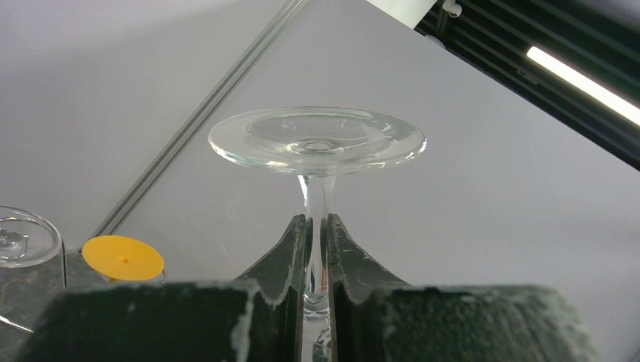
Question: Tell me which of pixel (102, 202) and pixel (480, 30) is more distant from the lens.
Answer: pixel (480, 30)

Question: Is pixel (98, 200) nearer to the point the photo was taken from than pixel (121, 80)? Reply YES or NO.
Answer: NO

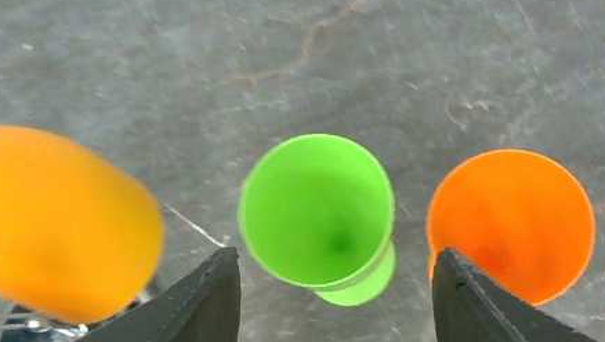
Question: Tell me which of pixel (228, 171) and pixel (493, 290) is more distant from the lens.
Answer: pixel (228, 171)

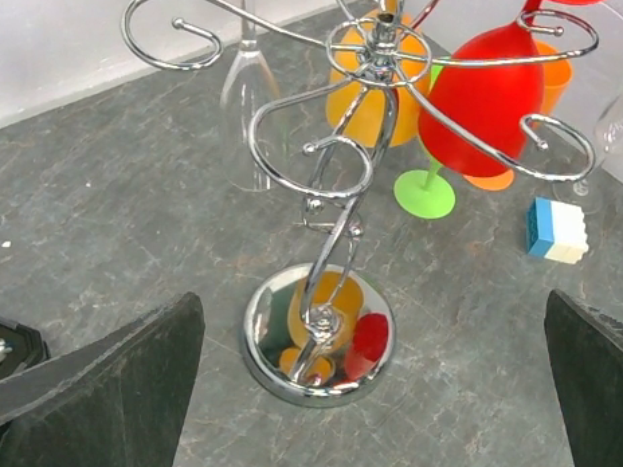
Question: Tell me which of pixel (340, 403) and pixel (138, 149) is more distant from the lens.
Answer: pixel (138, 149)

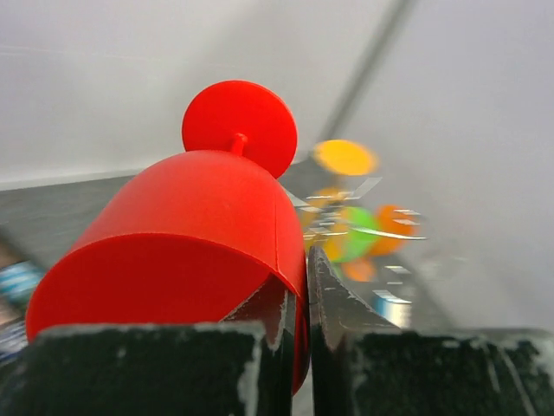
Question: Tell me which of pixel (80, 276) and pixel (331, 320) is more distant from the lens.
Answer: pixel (80, 276)

